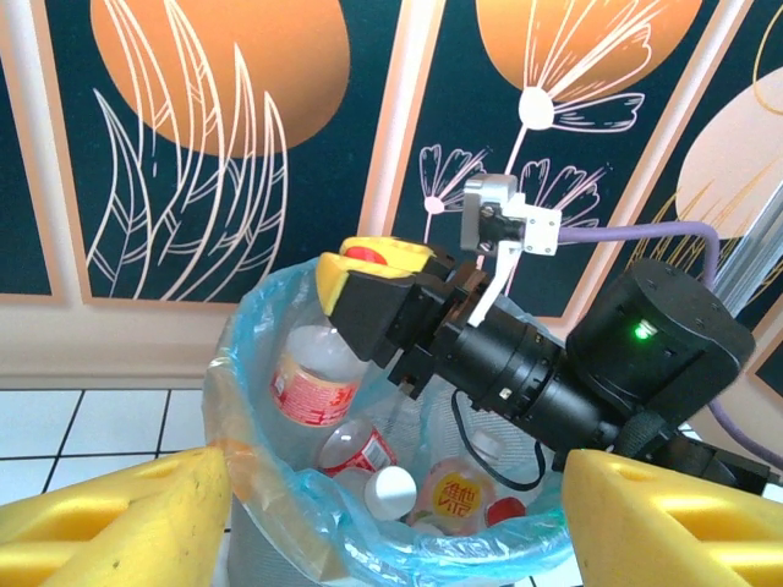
Is the red label near (373, 455) leftwards compared to the claw?

Yes

How far is it, along the gripper's heading, from the fingertips to the red label near (373, 455)? In inches, please.

10.2

